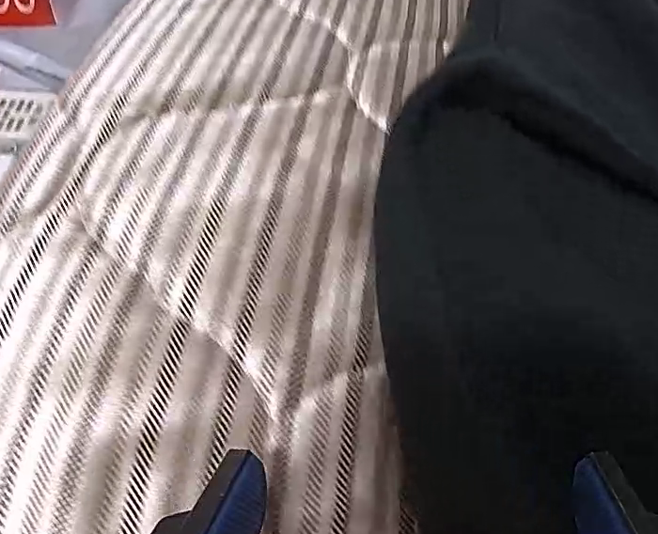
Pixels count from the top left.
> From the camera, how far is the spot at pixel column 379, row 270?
14.3 cm
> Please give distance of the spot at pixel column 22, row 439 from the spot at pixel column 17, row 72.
35.4 cm
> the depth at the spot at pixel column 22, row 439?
11.2 cm
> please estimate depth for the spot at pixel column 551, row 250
15.3 cm
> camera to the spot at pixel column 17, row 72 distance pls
36.7 cm
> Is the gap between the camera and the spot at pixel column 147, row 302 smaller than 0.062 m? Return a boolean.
false
